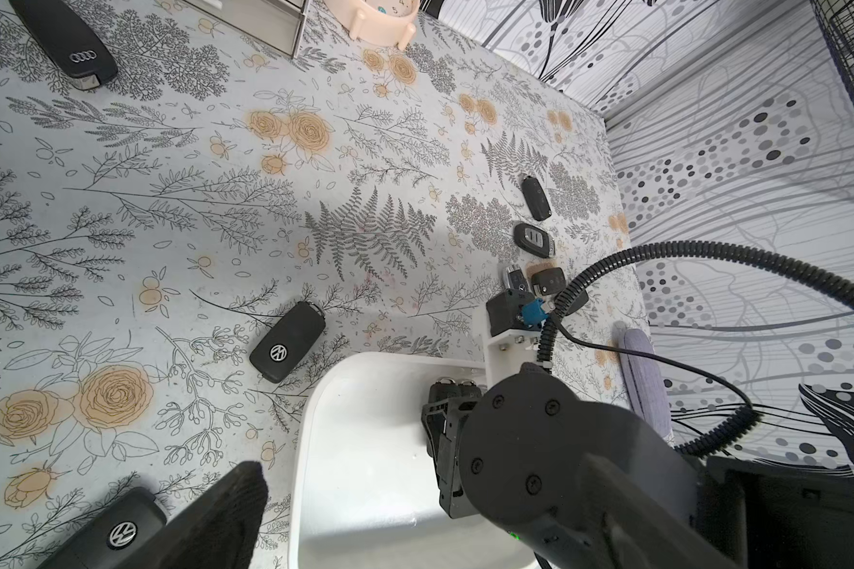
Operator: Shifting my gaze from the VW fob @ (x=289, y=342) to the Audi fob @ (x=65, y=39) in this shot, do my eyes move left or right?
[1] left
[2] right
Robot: [1] left
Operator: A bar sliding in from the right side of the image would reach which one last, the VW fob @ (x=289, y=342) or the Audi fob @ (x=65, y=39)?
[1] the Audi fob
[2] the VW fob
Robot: [1] the Audi fob
